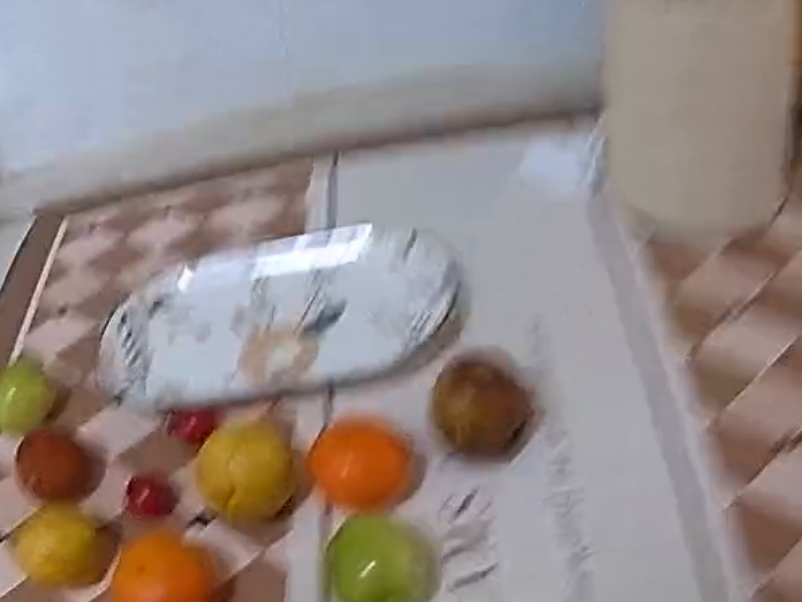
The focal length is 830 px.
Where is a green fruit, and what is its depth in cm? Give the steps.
Pixel: (376, 566)
Opposite edges: (324, 569), (438, 569)
Span in the image = 438 - 324 = 114 px
True span: about 6.6 cm
Distance = focal length * true span / span in the image = 830 * 6.6 / 114 = 48.1 cm
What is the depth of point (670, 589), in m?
0.454
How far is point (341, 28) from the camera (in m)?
0.722
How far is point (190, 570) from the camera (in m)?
0.492
